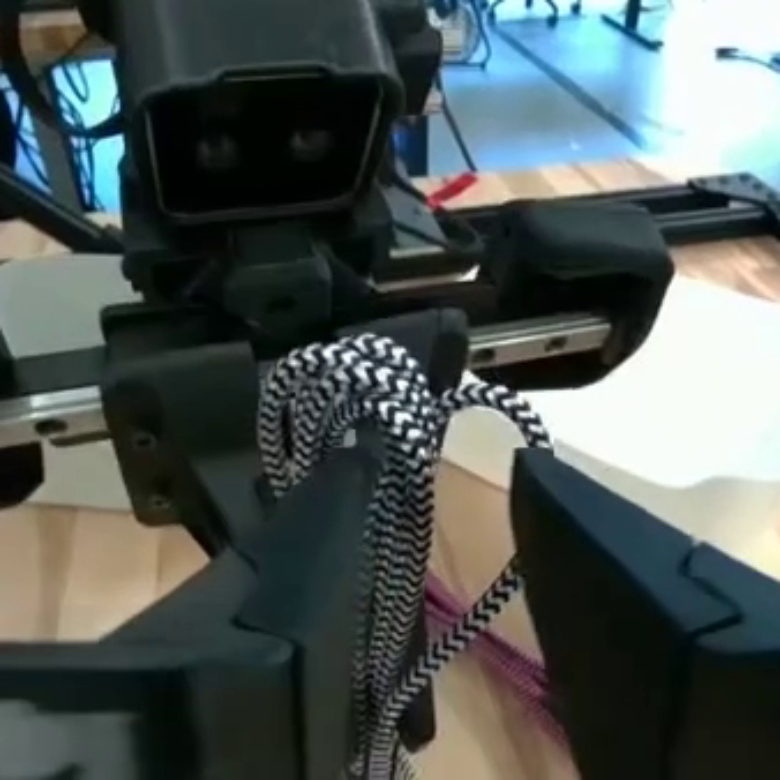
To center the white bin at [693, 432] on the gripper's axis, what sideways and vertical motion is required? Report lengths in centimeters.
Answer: 16.8 right and 13.5 down
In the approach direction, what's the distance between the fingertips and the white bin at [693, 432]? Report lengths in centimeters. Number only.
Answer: 29.5
